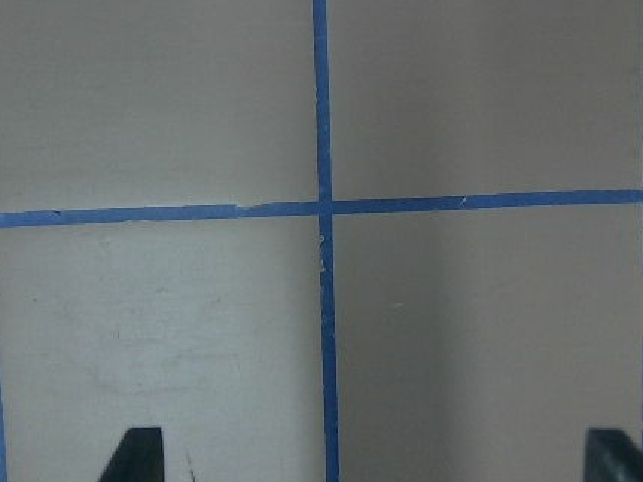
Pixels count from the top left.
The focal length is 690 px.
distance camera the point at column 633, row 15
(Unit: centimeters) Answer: 49.2 centimeters, roughly.
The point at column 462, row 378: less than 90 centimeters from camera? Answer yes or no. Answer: yes
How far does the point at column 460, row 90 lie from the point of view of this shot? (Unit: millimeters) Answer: Maybe 493 millimeters.
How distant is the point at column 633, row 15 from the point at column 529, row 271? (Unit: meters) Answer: They're about 0.202 meters apart.
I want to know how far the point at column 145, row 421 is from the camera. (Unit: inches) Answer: It's roughly 20.2 inches from the lens.
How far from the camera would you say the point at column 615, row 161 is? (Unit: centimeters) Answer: That's 50.6 centimeters.
